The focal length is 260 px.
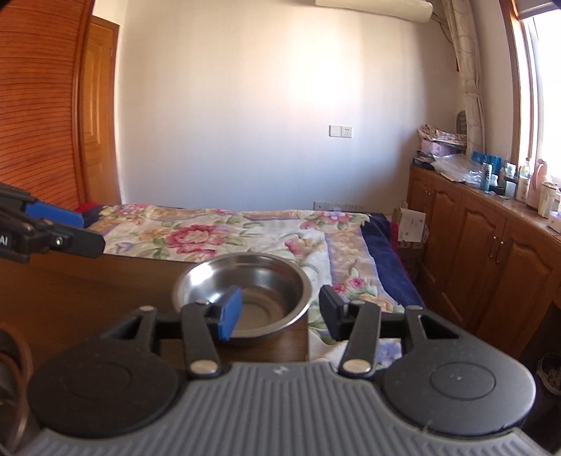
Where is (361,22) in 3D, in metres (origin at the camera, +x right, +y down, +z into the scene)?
(0.612, -1.594, 1.458)

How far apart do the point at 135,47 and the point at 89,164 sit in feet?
3.677

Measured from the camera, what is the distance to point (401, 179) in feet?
6.225

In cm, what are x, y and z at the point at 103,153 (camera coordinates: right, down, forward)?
(-154.2, -66.3, 178.9)

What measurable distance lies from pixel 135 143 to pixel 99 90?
62.0 centimetres

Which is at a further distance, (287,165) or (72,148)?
(287,165)

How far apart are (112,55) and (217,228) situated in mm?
1995

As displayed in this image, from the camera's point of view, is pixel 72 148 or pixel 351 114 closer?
pixel 72 148

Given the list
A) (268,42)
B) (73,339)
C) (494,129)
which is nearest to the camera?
(73,339)

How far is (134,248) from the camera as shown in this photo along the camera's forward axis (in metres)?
0.928

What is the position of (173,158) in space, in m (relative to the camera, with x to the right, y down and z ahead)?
(-0.903, -0.593, 1.984)

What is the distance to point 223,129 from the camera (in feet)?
6.149

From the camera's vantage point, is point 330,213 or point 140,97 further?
point 140,97

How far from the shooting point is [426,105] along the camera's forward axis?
5.405ft

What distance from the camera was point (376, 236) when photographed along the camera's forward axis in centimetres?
108.0

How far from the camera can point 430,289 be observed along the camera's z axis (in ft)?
4.713

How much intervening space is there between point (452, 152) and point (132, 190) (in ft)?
8.752

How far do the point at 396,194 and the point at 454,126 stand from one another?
31.46 inches

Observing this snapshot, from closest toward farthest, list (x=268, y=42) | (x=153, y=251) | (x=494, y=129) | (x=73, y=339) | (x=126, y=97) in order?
1. (x=73, y=339)
2. (x=153, y=251)
3. (x=494, y=129)
4. (x=268, y=42)
5. (x=126, y=97)

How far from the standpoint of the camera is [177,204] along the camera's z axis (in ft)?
6.997

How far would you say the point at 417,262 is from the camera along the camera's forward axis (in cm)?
162.0

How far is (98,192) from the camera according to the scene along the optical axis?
71.03 inches

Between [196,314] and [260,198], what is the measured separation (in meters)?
1.997
